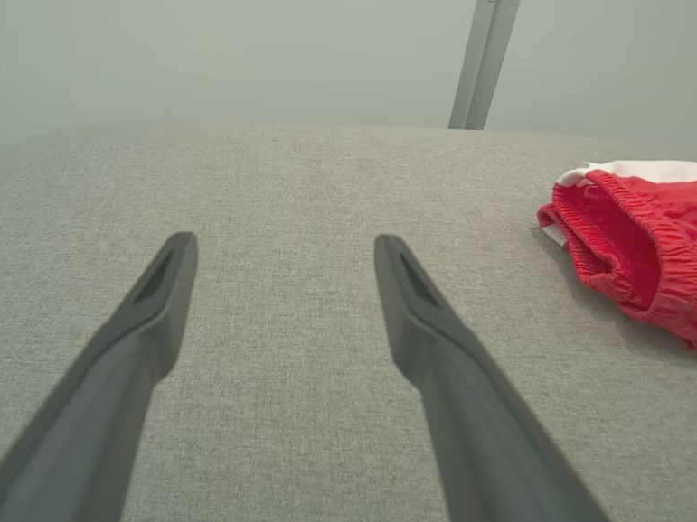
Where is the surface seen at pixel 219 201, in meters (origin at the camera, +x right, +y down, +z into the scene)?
(-0.099, -0.045, 0.326)

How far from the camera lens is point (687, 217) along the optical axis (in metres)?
0.277

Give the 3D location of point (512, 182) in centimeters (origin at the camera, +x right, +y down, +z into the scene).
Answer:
(13.4, -6.6, 39.0)

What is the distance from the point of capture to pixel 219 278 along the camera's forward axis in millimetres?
264

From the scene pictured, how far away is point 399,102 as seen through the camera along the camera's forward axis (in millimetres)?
788

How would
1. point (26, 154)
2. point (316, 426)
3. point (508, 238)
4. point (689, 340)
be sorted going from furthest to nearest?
point (26, 154) > point (508, 238) > point (689, 340) > point (316, 426)

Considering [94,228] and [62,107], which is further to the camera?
[62,107]

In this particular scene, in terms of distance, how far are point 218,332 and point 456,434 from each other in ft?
0.606

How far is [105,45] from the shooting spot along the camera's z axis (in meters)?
0.653

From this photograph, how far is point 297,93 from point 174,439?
2.211 ft

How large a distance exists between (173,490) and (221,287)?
0.112 meters

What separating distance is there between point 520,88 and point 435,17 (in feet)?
0.684

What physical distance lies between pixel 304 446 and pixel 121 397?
0.149m

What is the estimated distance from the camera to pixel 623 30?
2.512 ft

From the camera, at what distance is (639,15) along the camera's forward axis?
75.3cm

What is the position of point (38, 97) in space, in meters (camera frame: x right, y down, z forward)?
(-0.554, -0.294, 0.685)

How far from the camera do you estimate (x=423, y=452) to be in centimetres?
20.8

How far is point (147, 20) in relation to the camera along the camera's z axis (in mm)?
642

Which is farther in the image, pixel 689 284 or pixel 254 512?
pixel 689 284

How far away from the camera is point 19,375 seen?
0.656 ft

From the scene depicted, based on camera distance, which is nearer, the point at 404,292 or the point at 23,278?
the point at 404,292

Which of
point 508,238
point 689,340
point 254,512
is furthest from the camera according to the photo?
point 508,238

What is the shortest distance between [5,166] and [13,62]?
451 mm
